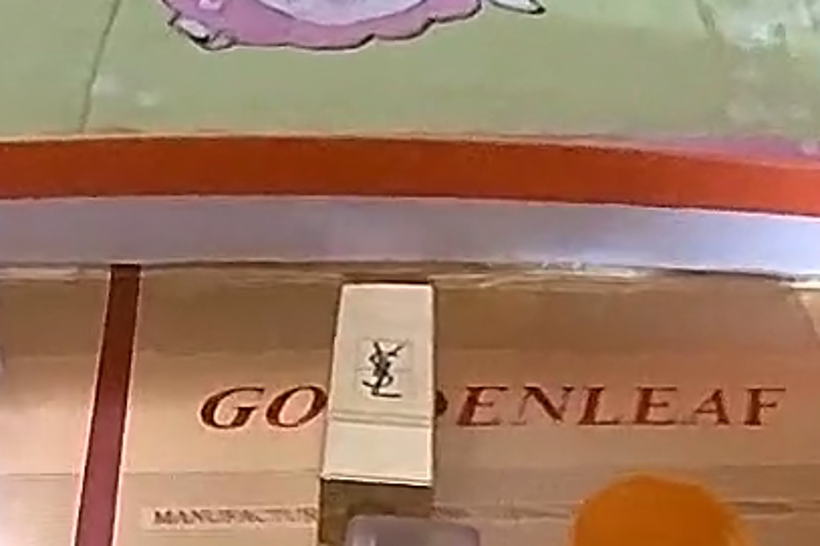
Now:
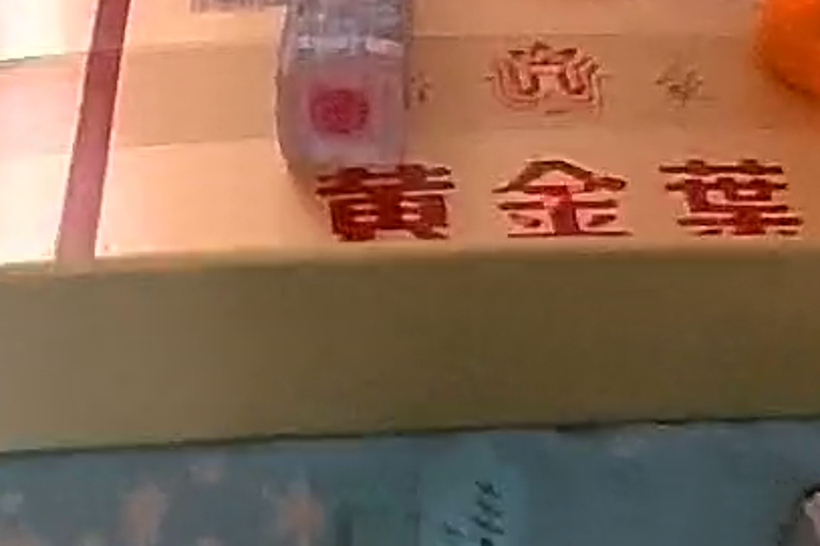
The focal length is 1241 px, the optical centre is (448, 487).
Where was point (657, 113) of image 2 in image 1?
out of view
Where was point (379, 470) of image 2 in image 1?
out of view
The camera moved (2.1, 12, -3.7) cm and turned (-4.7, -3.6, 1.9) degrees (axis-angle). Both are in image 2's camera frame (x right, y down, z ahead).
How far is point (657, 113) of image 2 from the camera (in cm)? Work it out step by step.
Match in image 1: out of view, so can't triangulate
Depth ≈ 20.4 cm
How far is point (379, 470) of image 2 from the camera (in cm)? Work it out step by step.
Match in image 1: out of view, so can't triangulate
Depth ≈ 15.8 cm
